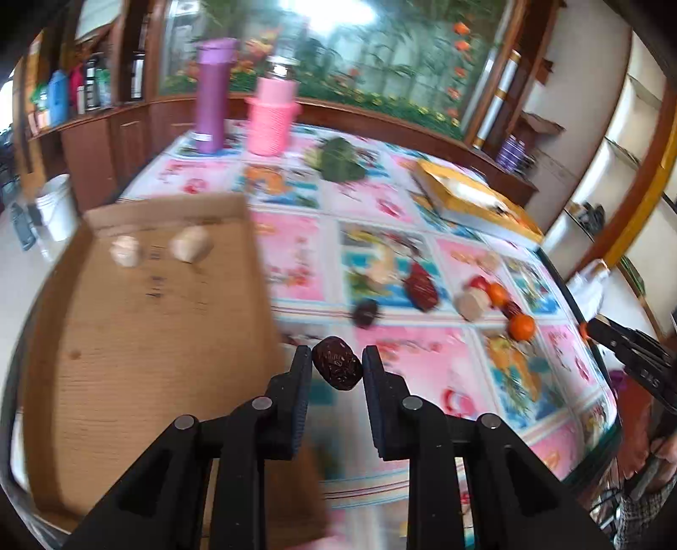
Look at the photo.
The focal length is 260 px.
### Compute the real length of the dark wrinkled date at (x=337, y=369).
2.8 cm.

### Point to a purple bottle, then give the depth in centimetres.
(x=212, y=94), 31.7 cm

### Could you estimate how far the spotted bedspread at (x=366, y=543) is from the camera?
No spotted bedspread in this image.

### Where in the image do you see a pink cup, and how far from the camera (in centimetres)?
(x=270, y=120), 36.7 cm

